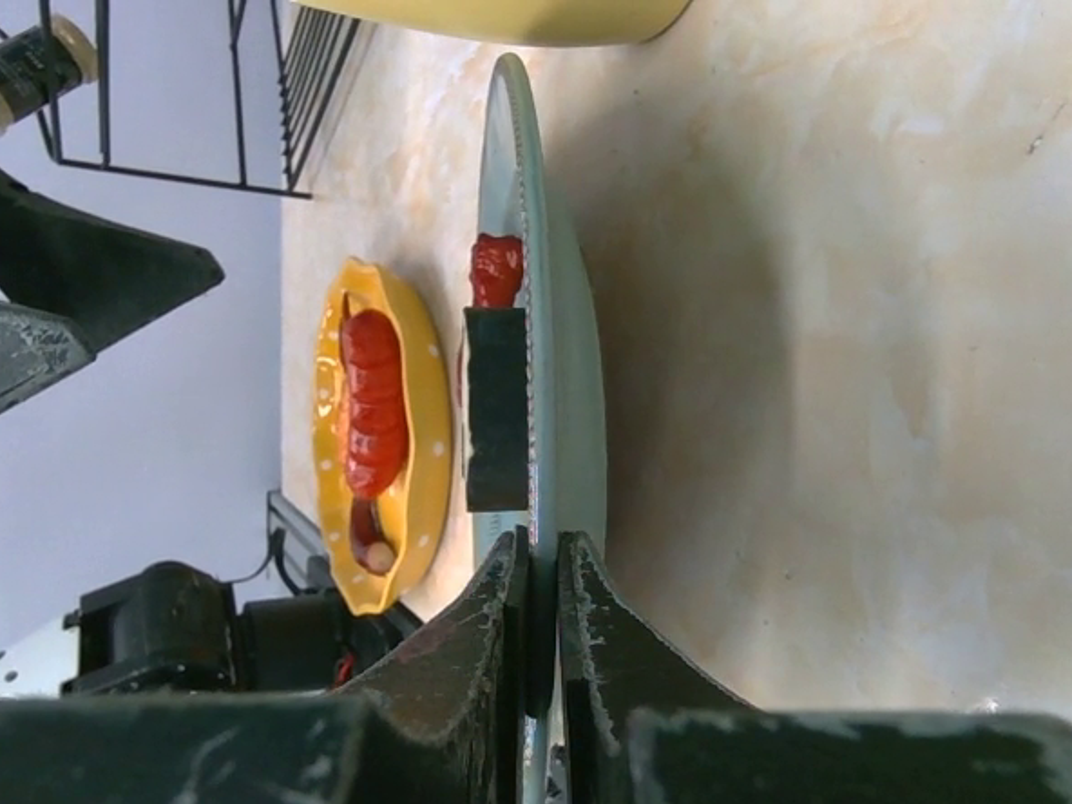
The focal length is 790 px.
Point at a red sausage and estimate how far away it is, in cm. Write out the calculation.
Location: (366, 335)
Endpoints: (372, 309), (377, 496)
Apparent span = √((377 - 372)² + (496 - 309)²) = 187 px
Physical span ≈ 9.4 cm
Distance = focal length · physical span / apparent span = 790 · 9.4 / 187 = 39.7 cm
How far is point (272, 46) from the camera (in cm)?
70.4
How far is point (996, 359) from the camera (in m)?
0.145
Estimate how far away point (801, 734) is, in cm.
3.4
